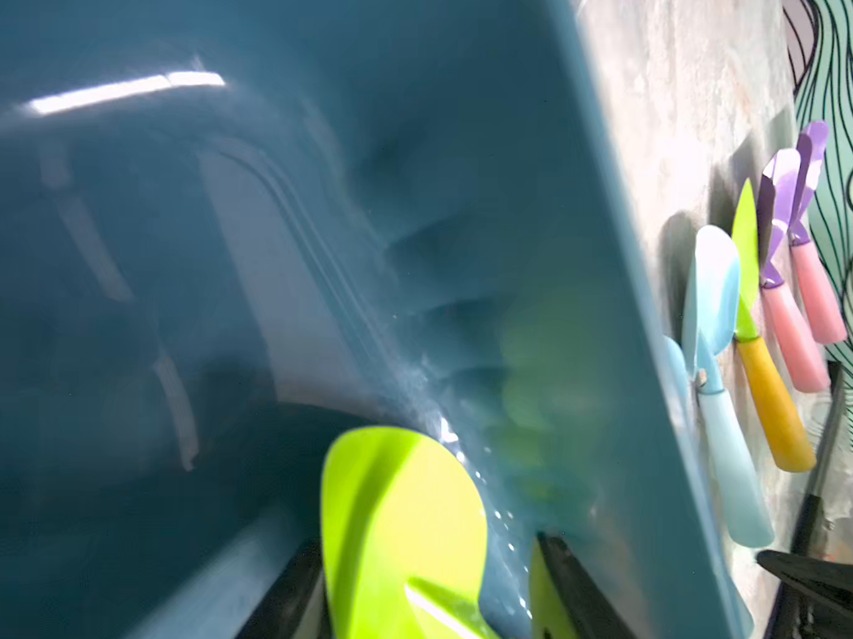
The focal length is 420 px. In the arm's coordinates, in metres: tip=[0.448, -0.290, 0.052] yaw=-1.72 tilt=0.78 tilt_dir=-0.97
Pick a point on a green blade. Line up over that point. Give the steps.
Green blade: pixel (403, 520)
Going straight down, the gripper lands at: (398, 528)
Offset right in the image ≈ 0.002 m
Offset up in the image ≈ 0.000 m
Image right, in the arm's axes = (cos(yaw), sin(yaw)) = (cos(-1.72), sin(-1.72)) = (-0.149, -0.989)
Image up, in the arm's axes = (-sin(yaw), cos(yaw)) = (0.989, -0.149)
Move = offset right × image right + offset up × image up = 0.002 × (-0.149, -0.989) + 0.000 × (0.989, -0.149) = (0.000, -0.002) m
New position = tip + move = (0.448, -0.290) + (0.000, -0.002) = (0.448, -0.292) m
Length of the move = √(0.000² + (-0.002)²) = 0.002 m
Lined up before the move (within 0.02 m)? 0.002 < 0.02, so yes
